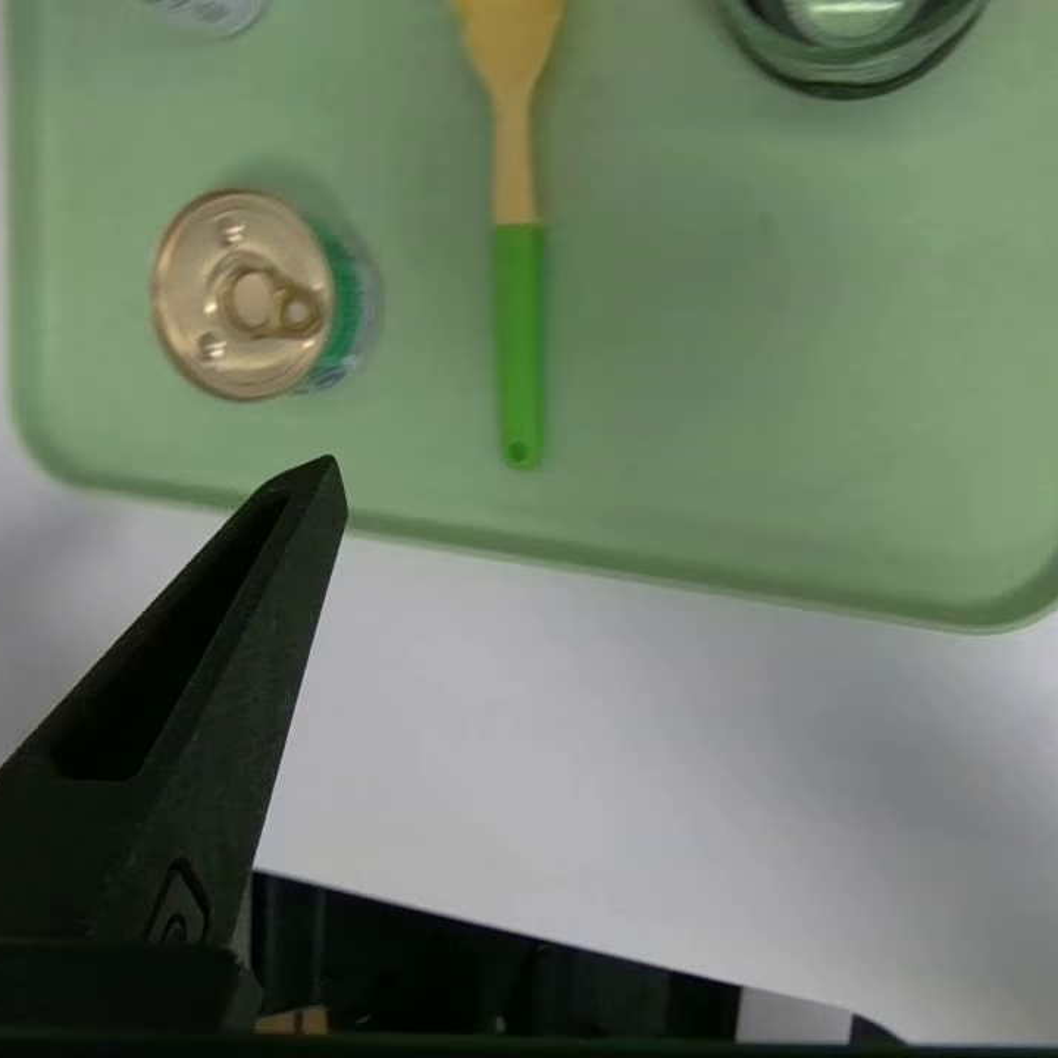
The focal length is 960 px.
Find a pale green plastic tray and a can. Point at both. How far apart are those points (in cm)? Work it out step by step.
Pale green plastic tray: at (845, 269), depth: about 28.6 cm
Can: at (265, 291), depth: about 29.8 cm
Difference in the image plane: about 17.9 cm
Depth difference = 29.8 - 28.6 = 1.2 cm
Total distance = sqrt(difference in the image plane^2 + depth difference^2) = sqrt(17.9^2 + 1.2^2) = 17.9 cm
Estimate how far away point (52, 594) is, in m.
0.38
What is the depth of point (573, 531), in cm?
32.0
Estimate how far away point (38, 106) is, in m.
0.34
